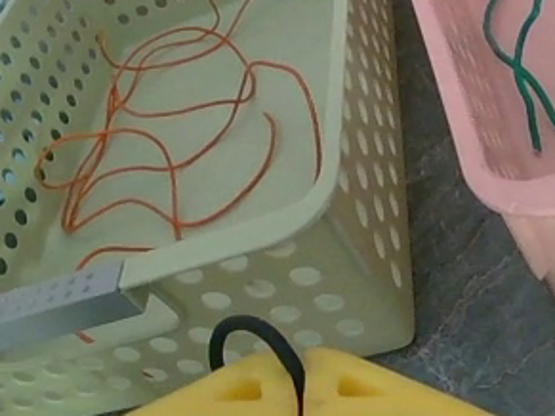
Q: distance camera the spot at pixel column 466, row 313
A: 9.7 inches
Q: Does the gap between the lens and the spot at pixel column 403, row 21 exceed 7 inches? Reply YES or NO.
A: YES
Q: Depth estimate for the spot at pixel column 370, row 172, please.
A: 9.4 inches
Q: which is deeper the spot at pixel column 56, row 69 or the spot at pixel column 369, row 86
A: the spot at pixel column 56, row 69
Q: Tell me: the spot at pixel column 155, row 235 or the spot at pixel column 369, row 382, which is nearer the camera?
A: the spot at pixel column 369, row 382
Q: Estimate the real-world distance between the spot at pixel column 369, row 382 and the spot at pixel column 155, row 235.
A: 10.6 inches
